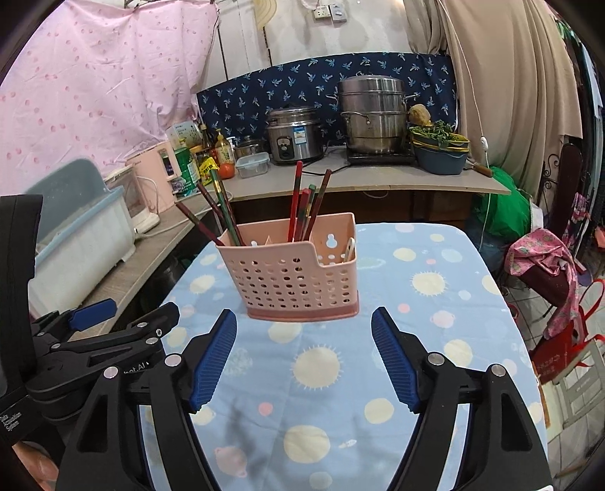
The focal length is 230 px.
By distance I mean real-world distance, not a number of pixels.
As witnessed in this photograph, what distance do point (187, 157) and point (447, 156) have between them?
1004 millimetres

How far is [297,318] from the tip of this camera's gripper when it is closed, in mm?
241

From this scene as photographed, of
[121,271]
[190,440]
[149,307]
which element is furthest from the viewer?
[149,307]

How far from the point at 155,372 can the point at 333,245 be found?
30.4 cm

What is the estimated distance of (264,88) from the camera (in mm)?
1024

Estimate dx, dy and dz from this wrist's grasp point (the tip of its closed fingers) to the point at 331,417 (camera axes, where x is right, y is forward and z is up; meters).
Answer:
(0.031, 0.099, -0.158)

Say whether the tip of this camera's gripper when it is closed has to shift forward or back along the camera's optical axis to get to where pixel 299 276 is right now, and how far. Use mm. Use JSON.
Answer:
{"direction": "forward", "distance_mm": 183}

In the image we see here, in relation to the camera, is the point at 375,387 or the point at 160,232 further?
the point at 160,232

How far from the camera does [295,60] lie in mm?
905

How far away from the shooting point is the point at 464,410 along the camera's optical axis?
0.185m

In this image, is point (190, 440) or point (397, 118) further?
point (397, 118)

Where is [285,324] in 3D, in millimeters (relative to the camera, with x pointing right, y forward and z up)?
(-29, 357, -111)

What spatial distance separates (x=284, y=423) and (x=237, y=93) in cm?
142.2

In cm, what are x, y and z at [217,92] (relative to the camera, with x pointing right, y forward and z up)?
(-49.7, 105.2, 93.5)

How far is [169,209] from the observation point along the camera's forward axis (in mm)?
751

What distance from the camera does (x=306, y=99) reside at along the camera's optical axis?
1.041m

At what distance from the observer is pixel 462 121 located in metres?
0.828

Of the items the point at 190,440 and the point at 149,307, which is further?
the point at 149,307

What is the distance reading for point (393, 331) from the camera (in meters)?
0.087

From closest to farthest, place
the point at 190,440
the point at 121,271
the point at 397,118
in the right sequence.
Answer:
1. the point at 190,440
2. the point at 121,271
3. the point at 397,118

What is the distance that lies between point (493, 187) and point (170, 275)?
45.89 inches

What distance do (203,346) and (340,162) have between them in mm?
973

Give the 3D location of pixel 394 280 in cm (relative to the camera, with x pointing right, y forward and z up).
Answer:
(16.0, 39.5, -4.7)

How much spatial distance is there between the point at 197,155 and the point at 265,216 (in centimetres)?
50.9

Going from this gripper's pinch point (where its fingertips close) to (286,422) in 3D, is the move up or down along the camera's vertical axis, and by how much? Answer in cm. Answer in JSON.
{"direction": "down", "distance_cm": 16.8}

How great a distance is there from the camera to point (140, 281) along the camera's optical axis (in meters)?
0.420

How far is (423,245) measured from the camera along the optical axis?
0.461 metres
